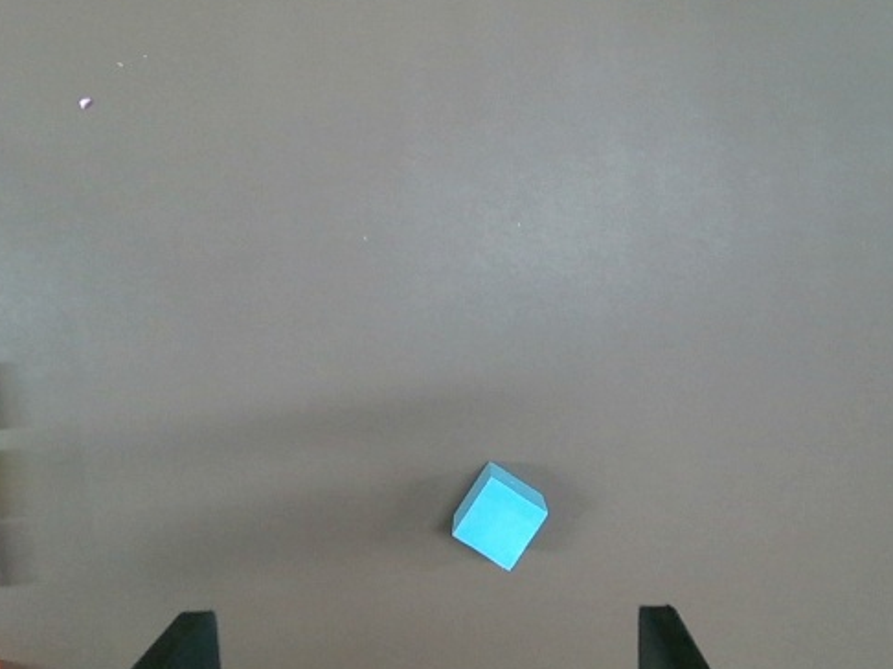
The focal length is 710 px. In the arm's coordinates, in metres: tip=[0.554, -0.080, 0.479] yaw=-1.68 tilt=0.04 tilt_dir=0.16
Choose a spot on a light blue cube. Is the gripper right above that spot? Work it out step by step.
Light blue cube: pixel (500, 515)
Spot straight below the gripper: (467, 382)
Error right in the picture ≈ 0.027 m
Error up in the picture ≈ -0.107 m
Picture right, in the arm's axes = (cos(yaw), sin(yaw)) = (cos(-1.68), sin(-1.68)) = (-0.109, -0.994)
Picture up, in the arm's axes = (-sin(yaw), cos(yaw)) = (0.994, -0.109)
Move = error right × picture right + error up × picture up = 0.027 × (-0.109, -0.994) + (-0.107) × (0.994, -0.109) = (-0.109, -0.015) m
Target = tip + move = (0.554, -0.080) + (-0.109, -0.015) = (0.445, -0.095) m
Length of the move = √((-0.109)² + (-0.015)²) = 0.110 m
Lined up (within 0.02 m)? 0.110 ≥ 0.02, so no
